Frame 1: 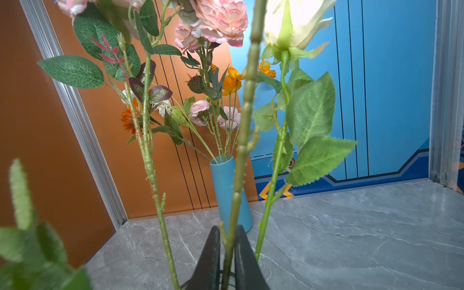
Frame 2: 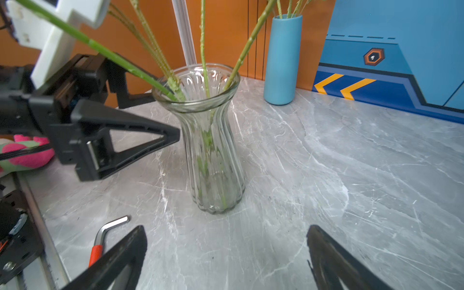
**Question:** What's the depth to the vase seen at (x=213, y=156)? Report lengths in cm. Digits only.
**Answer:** 22

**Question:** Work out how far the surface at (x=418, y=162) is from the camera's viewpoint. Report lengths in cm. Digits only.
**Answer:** 33

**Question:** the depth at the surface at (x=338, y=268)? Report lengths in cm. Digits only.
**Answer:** 7

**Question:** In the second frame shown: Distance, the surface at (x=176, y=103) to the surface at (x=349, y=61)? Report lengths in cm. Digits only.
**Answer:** 58

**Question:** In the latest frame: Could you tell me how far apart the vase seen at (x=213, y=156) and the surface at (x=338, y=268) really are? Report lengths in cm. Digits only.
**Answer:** 17

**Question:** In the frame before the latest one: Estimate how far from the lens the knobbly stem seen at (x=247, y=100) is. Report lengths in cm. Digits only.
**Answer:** 7

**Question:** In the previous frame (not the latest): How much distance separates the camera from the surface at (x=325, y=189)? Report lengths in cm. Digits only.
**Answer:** 60

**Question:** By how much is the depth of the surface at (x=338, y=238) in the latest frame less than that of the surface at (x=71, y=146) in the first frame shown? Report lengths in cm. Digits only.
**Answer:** 35

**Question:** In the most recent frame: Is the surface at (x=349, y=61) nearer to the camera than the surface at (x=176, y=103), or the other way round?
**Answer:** surface at (x=176, y=103)

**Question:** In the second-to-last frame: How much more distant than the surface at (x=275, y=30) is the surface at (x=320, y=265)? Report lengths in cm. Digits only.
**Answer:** 19

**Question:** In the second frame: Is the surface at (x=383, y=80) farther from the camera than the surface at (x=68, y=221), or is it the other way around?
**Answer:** surface at (x=383, y=80)

